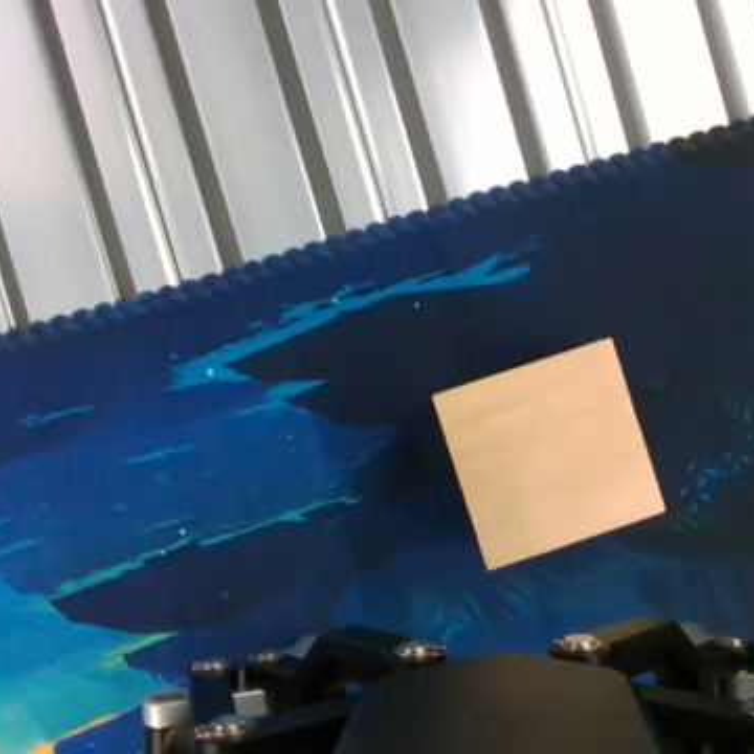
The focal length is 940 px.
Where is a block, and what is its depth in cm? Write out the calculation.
Pixel: (545, 440)
Edges: (461, 482), (636, 426)
Size in pixels = sqrt((636 - 461)**2 + (482 - 426)**2) = 184 px
Actual size ~ 5.9 cm
Distance from the camera = focal length * actual size / size in pixels = 940 * 5.9 / 184 = 30.1 cm
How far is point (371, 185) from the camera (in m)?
0.358
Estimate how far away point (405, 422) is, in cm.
35.8
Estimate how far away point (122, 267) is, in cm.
35.3
